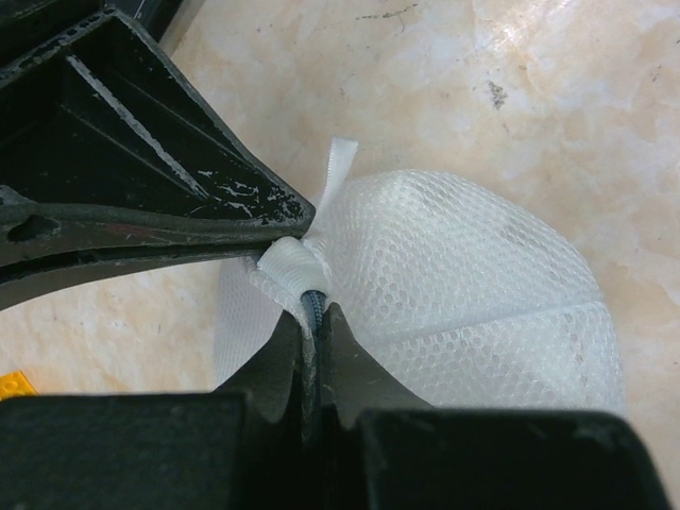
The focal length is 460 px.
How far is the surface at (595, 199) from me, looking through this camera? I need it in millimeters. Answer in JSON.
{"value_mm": 192}
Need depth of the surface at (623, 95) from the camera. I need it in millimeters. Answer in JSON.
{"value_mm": 182}
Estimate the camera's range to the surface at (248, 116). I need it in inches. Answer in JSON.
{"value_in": 10.8}
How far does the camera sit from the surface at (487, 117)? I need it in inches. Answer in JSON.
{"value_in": 8.2}
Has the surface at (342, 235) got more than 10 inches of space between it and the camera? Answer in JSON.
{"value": false}
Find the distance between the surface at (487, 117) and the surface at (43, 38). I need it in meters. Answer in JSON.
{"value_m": 0.172}
